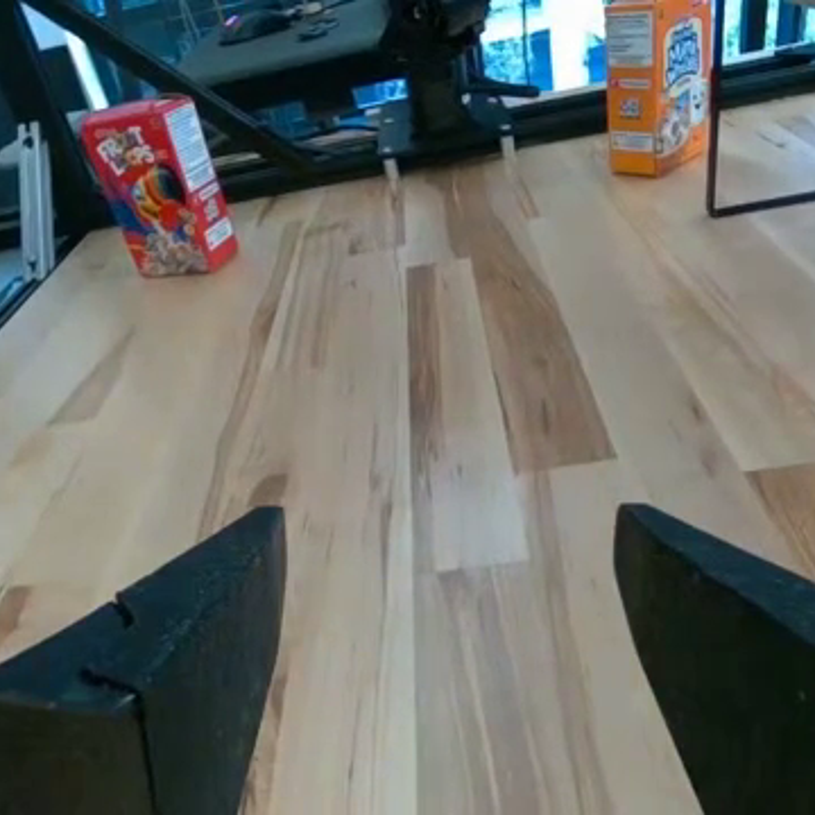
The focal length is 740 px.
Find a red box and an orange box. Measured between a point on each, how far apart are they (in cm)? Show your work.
Red box: pixel (146, 148), depth ≈ 52.6 cm
Orange box: pixel (639, 98), depth ≈ 53.2 cm
Offset across the image ≈ 35.9 cm
Depth offset = 53.2 − 52.6 = 0.6 cm
Total distance = √(offset across the image² + depth offset²) = √(35.9² + 0.6²) = 35.9 cm
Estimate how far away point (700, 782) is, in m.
0.08
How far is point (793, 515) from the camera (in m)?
0.27
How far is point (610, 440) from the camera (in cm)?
32.1
